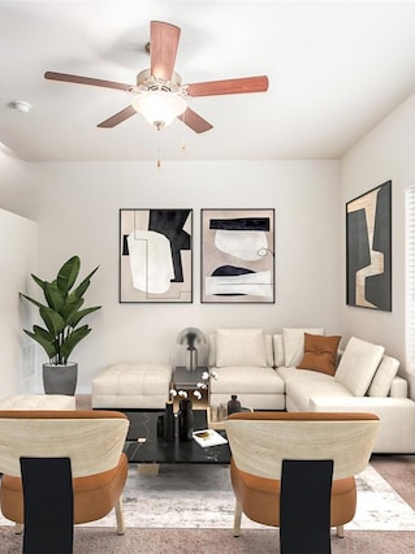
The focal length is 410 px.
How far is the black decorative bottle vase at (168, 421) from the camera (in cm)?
294.7
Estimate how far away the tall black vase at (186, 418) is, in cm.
294.7
